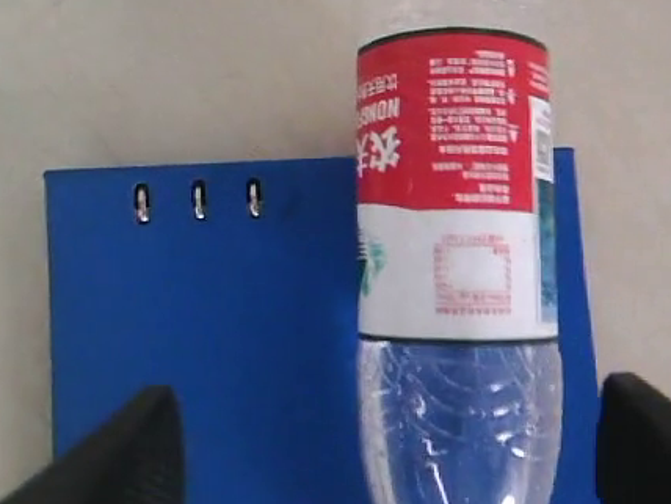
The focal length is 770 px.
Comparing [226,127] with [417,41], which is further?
[226,127]

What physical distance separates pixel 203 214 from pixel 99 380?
62 millimetres

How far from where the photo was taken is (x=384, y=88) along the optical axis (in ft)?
0.750

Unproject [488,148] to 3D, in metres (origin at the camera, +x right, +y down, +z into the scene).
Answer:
(0.044, -0.030, 0.217)

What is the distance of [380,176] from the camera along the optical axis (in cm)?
22.7

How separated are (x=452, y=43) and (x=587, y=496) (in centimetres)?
16.3

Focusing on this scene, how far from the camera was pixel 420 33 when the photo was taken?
22.2 cm

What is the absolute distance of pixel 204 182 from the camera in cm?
26.9

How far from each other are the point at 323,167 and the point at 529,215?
8.4 cm

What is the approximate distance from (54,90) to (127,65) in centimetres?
2.8

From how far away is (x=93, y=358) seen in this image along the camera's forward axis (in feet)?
0.841

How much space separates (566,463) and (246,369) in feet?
0.381

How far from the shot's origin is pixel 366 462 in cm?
22.6

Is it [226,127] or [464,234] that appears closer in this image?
[464,234]

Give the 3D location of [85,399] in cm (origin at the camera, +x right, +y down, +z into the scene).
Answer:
(-7.8, 4.6, 25.4)

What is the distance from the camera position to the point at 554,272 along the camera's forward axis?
0.230m

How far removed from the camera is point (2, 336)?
28.1cm

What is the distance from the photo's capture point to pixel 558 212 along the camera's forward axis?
0.284m

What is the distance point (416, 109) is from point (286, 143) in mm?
90

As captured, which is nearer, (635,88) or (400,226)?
(400,226)

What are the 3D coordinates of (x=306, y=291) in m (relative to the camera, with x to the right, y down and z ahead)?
(-0.010, 0.013, 0.265)
